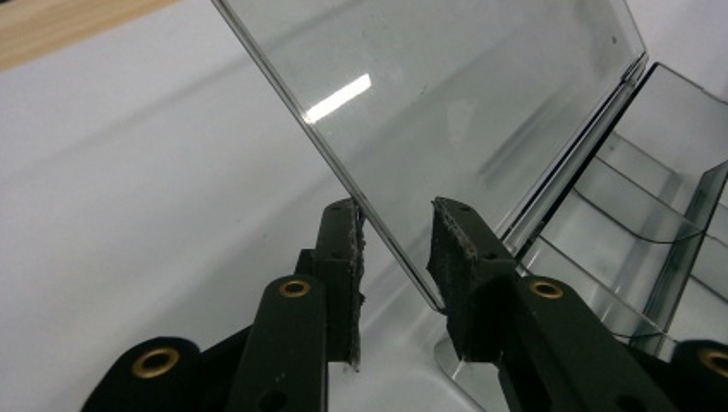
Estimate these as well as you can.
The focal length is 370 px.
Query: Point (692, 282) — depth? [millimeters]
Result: 178 millimeters
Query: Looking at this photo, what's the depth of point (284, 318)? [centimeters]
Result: 6.2 centimeters
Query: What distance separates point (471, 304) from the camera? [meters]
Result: 0.077 meters
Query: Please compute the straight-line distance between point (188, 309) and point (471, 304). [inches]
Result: 4.4 inches
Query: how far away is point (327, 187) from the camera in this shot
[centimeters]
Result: 17.6 centimeters
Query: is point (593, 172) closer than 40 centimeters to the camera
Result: yes
